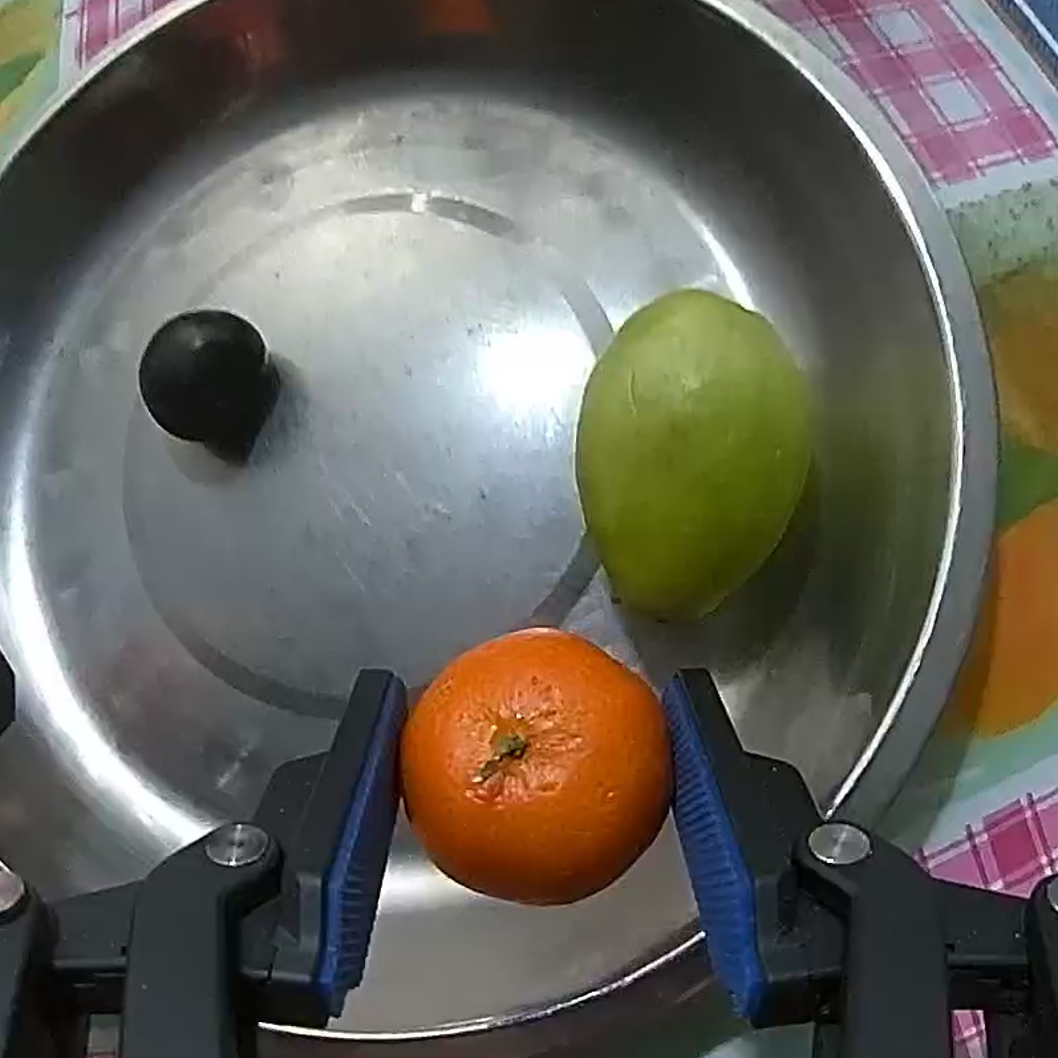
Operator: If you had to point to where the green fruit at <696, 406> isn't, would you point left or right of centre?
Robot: Left.
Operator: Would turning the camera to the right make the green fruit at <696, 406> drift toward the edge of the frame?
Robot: No.
